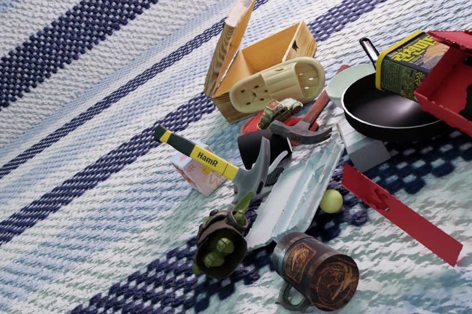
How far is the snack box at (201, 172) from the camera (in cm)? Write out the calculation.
Opposite edges: (177, 153), (212, 193)
True span parallel to the image plane ≈ 12.1 cm
Span in pixels = √((212 − 177)² + (193 − 153)²) = 53 px
Focal length ≈ 510 px
Depth = focal length × true span / span in pixels = 510 × 12.1 / 53 = 116.4 cm
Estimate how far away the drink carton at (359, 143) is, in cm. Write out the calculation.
Opposite edges: (344, 116), (372, 168)
True span parallel to the image plane ≈ 10.7 cm
Span in pixels = √((372 − 344)² + (168 − 116)²) = 59 px
Depth = focal length × true span / span in pixels = 510 × 10.7 / 59 = 92.5 cm
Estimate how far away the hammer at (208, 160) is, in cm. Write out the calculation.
Opposite edges: (153, 138), (270, 153)
True span parallel to the image plane ≈ 24.4 cm
Span in pixels = √((270 − 153)² + (153 − 138)²) = 118 px
Depth = focal length × true span / span in pixels = 510 × 24.4 / 118 = 105.5 cm
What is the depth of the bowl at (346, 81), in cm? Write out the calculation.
Opposite edges: (371, 64), (334, 103)
True span parallel to the image plane ≈ 11.3 cm
Span in pixels = √((371 − 334)² + (103 − 64)²) = 54 px
Depth = focal length × true span / span in pixels = 510 × 11.3 / 54 = 106.7 cm
